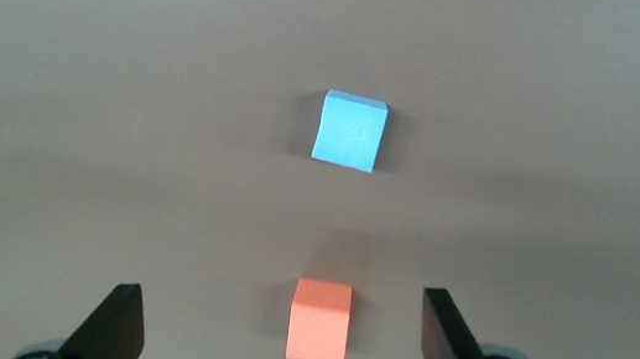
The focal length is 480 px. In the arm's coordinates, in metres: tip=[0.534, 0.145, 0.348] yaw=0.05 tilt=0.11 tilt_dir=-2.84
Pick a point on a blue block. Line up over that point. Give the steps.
Blue block: pixel (353, 119)
Spot straight below the gripper: (337, 142)
Gap right in the image ≈ 0.015 m
Gap up in the image ≈ 0.022 m
Image right, in the arm's axes = (cos(yaw), sin(yaw)) = (cos(0.05), sin(0.05)) = (0.999, 0.050)
Image up, in the arm's axes = (-sin(yaw), cos(yaw)) = (-0.050, 0.999)
Move = gap right × image right + gap up × image up = 0.015 × (0.999, 0.050) + 0.022 × (-0.050, 0.999) = (0.014, 0.023) m
Goal = tip + move = (0.534, 0.145) + (0.014, 0.023) = (0.548, 0.168) m
Distance to move = √(0.014² + 0.023²) = 0.027 m
Lined up before moving (within 0.02 m)? 0.027 ≥ 0.02, so no
